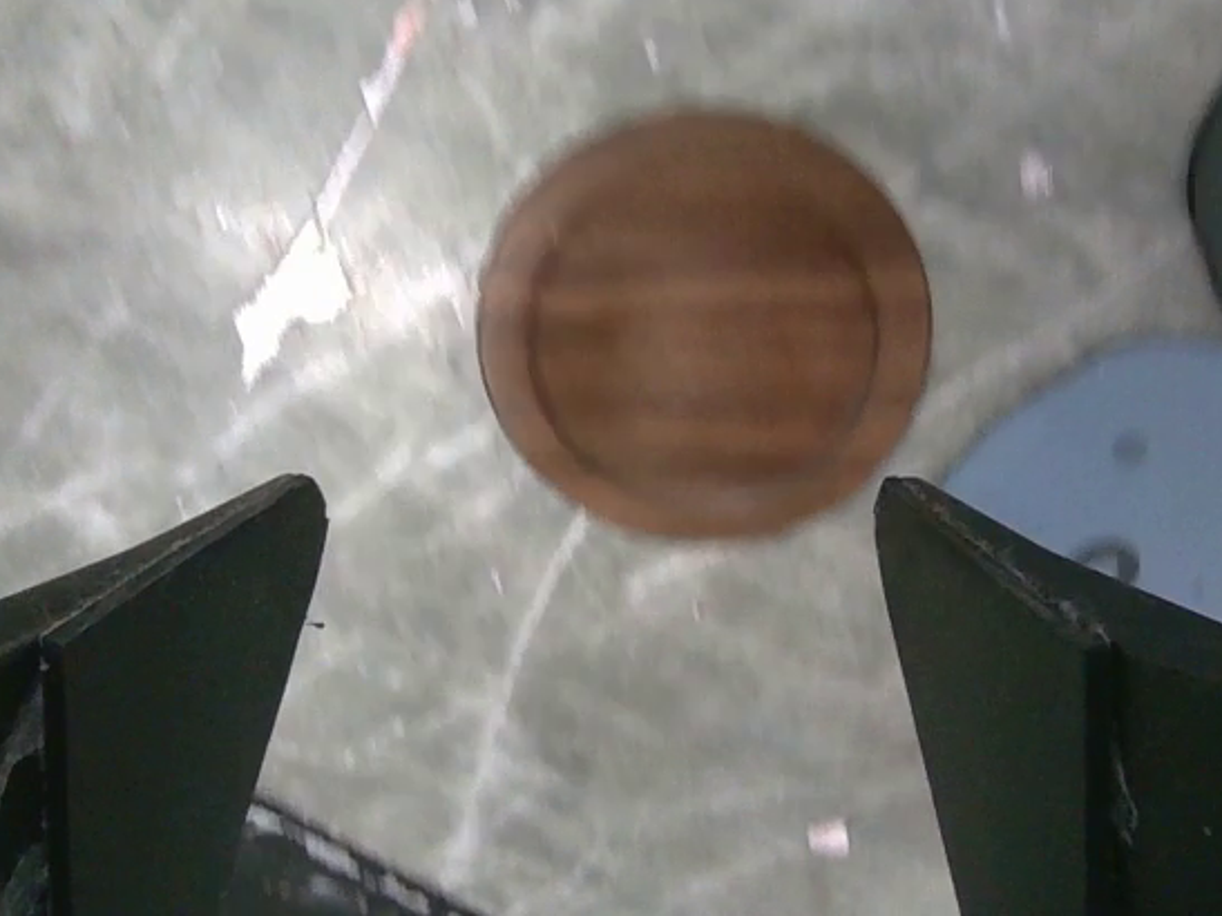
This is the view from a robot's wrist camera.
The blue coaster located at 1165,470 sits eight inches from the camera.
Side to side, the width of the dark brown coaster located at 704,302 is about four inches.
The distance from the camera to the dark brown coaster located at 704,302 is eight inches.
